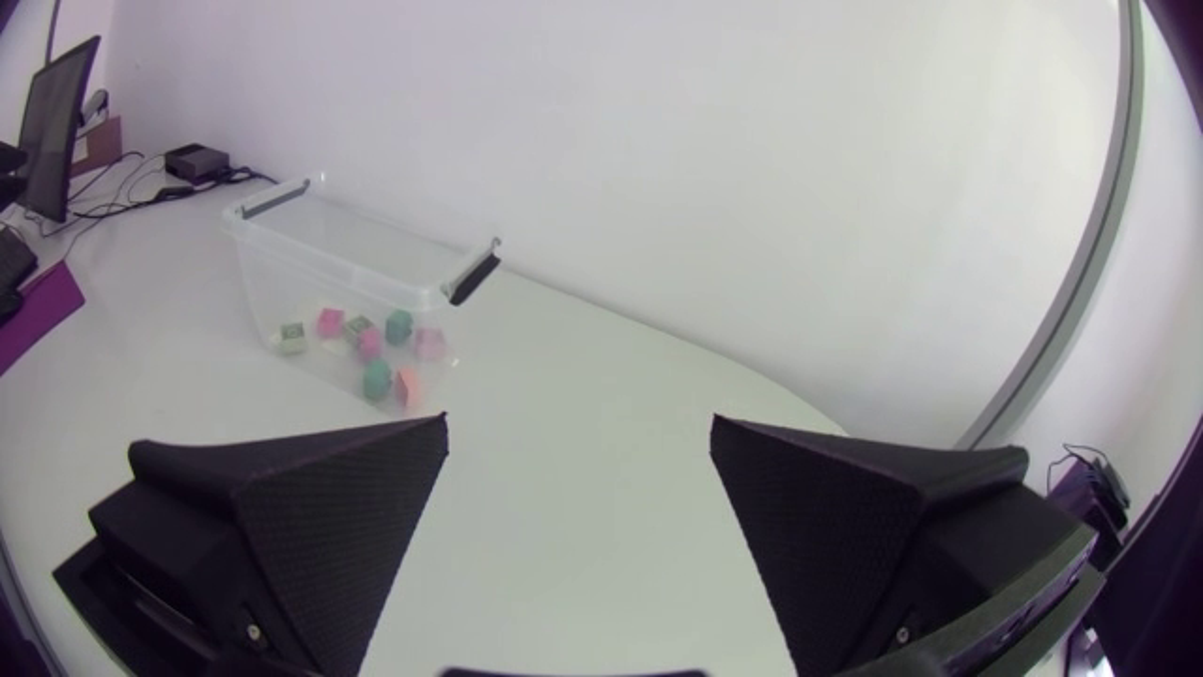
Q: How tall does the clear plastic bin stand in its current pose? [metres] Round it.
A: 0.18
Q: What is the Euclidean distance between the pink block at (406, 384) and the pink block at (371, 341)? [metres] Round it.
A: 0.07
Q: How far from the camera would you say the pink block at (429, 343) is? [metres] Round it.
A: 0.36
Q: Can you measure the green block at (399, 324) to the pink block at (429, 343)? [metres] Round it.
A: 0.03
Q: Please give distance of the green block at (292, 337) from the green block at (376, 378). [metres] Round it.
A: 0.12
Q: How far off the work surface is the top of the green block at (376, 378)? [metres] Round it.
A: 0.05
